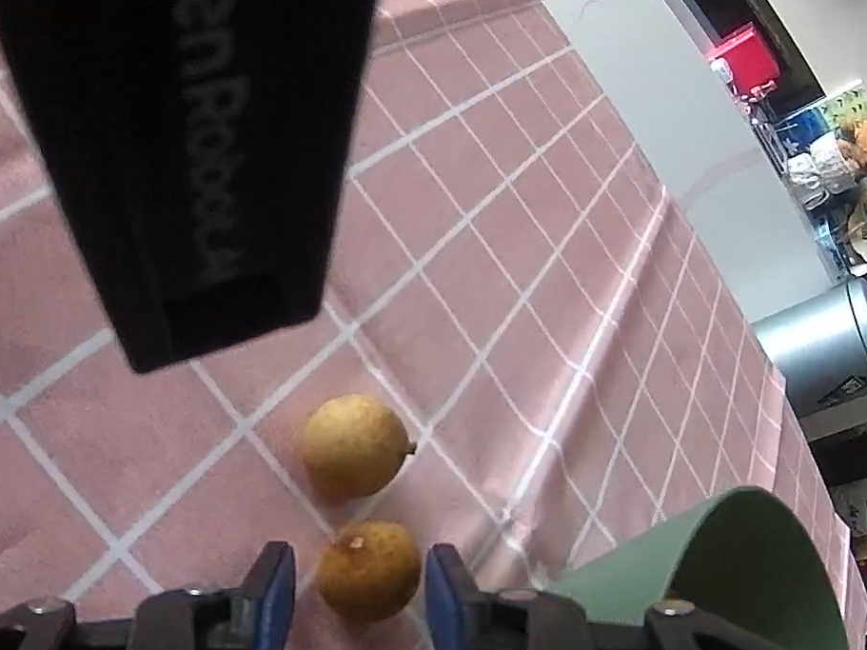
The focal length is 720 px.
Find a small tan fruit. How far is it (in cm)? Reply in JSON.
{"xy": [372, 563], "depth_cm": 17.0}
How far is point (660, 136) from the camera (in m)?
1.45
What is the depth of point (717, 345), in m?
0.42
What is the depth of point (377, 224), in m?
0.24
